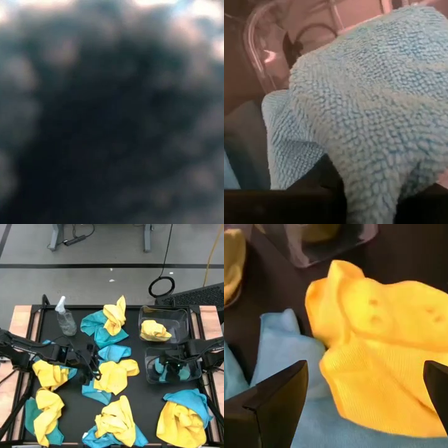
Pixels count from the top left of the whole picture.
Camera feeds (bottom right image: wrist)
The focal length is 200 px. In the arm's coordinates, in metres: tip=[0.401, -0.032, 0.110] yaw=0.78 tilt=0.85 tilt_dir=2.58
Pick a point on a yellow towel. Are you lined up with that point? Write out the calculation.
Yellow towel: at (397, 361)
Where the gripper would land if it went straight down: (382, 397)
Gap right in the image ≈ 0.016 m
Gap up in the image ≈ 0.030 m
Image right, in the arm's axes = (cos(yaw), sin(yaw)) = (cos(0.78), sin(0.78)) = (0.711, 0.703)
Image up, in the arm's axes = (-sin(yaw), cos(yaw)) = (-0.703, 0.711)
Move = gap right × image right + gap up × image up = 0.016 × (0.711, 0.703) + 0.030 × (-0.703, 0.711) = (-0.010, 0.033) m
New position = tip + move = (0.401, -0.032) + (-0.010, 0.033) = (0.391, 0.001) m
Distance to move = √((-0.010)² + 0.033²) = 0.034 m
Lined up (within 0.02 m)? 0.034 ≥ 0.02, so no
